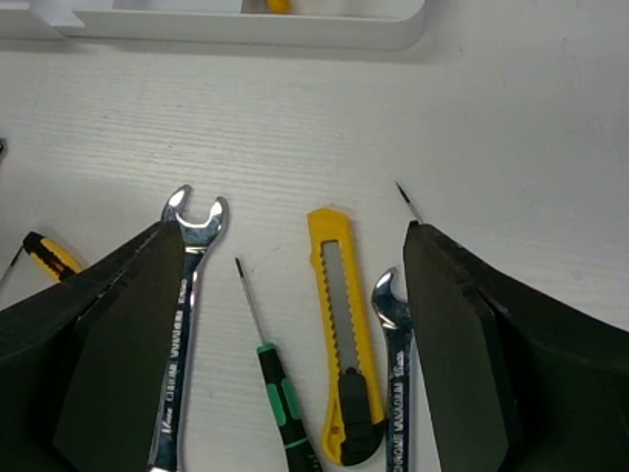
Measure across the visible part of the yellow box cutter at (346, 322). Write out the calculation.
True span: about 12.3 cm
Edge pixels: (340, 213), (355, 463)
Apparent span = sqrt((355 - 340)^2 + (463 - 213)^2) = 250 px
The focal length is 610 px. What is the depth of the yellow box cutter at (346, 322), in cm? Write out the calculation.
Depth = focal length * true span / apparent span = 610 * 12.3 / 250 = 30.0 cm
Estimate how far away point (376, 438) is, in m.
0.294
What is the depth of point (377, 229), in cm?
32.6
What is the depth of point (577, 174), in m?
0.314
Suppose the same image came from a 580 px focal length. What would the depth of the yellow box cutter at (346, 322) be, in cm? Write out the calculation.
Depth = focal length * true span / apparent span = 580 * 12.3 / 250 = 28.5 cm
